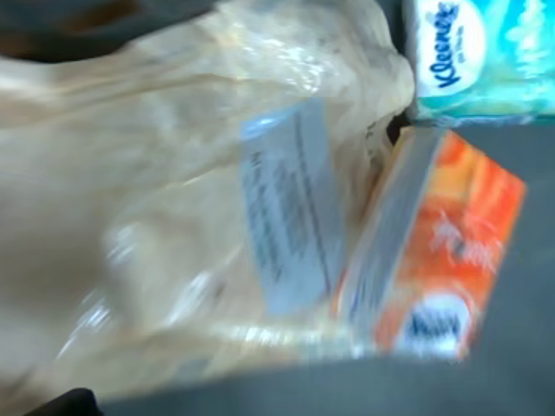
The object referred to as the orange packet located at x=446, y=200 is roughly 8 centimeters long.
